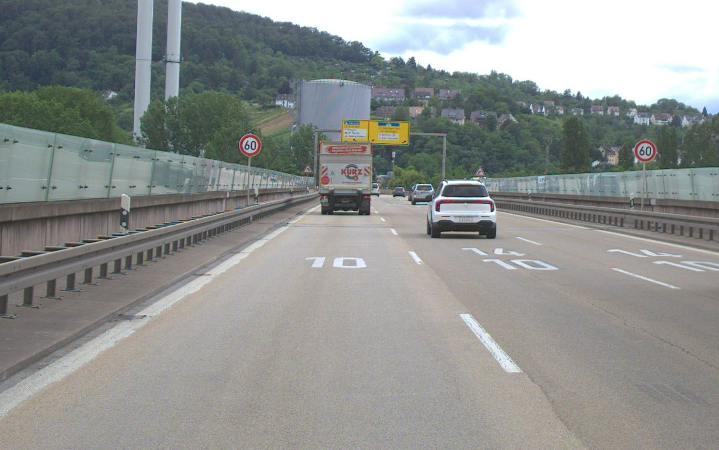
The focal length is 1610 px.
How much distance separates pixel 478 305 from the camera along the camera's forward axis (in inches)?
810

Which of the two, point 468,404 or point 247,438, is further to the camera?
point 468,404

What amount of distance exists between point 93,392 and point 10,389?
66 cm

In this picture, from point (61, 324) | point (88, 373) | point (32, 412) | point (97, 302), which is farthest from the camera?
point (97, 302)

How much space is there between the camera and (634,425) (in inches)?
412

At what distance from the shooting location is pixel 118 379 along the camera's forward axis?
12611 millimetres

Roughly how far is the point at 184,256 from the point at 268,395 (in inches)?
762

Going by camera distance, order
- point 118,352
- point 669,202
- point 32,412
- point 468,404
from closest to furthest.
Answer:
point 32,412, point 468,404, point 118,352, point 669,202

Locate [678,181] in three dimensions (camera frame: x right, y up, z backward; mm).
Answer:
(10983, 1494, -55448)

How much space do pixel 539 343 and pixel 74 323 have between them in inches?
186

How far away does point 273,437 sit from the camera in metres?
9.79

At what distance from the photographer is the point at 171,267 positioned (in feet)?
90.8

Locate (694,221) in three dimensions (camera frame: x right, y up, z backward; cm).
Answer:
(965, 8, -4649)

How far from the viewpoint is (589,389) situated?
1225 centimetres

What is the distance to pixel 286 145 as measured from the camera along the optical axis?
55.1 m

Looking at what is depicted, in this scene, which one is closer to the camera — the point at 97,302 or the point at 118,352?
the point at 118,352

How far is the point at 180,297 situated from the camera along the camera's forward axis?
2174 centimetres

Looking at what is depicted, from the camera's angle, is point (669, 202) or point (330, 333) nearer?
point (330, 333)

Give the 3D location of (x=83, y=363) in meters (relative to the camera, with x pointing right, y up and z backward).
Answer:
(-2.33, -1.16, -13.64)

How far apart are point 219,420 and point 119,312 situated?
25.1 feet

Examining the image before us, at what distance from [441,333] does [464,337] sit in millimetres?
620

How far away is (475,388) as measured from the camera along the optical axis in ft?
40.2

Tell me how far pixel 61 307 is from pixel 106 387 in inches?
238
